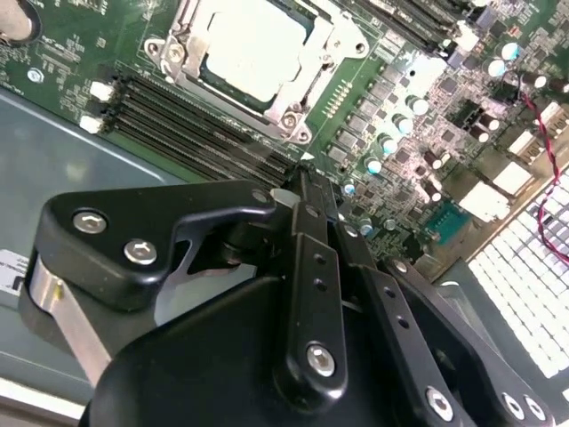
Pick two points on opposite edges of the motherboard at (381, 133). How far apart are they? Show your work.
Actual size: about 25.8 cm
Edge pixels: (96, 133), (563, 133)
Size in the image = 563 - 96 = 467 px
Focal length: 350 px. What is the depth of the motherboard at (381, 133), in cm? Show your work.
Depth = focal length * actual size / size in the image = 350 * 25.8 / 467 = 19.3 cm
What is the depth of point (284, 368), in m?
0.06
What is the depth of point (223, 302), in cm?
7.7
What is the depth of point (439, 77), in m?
0.19
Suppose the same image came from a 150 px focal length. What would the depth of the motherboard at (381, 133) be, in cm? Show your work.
Depth = focal length * actual size / size in the image = 150 * 25.8 / 467 = 8.3 cm
